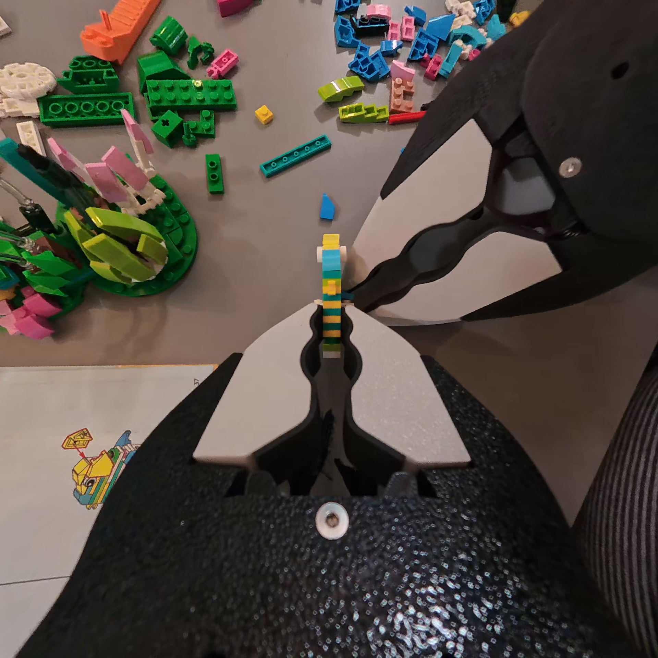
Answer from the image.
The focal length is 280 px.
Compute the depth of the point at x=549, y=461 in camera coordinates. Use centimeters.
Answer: I'd say 17 cm.
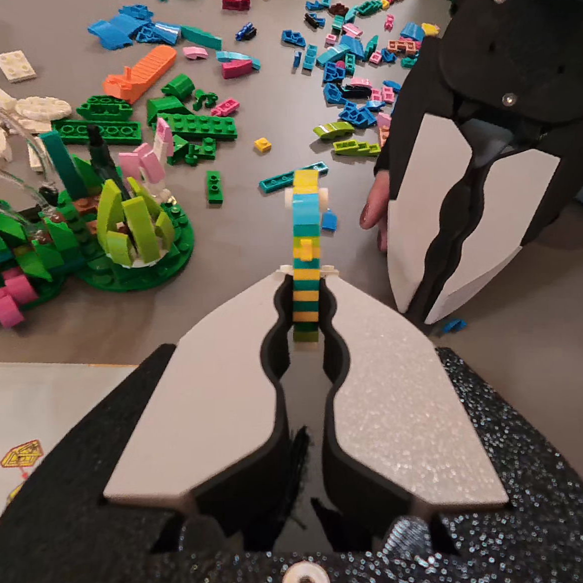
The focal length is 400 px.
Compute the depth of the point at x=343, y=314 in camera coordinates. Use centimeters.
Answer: I'd say 11 cm.
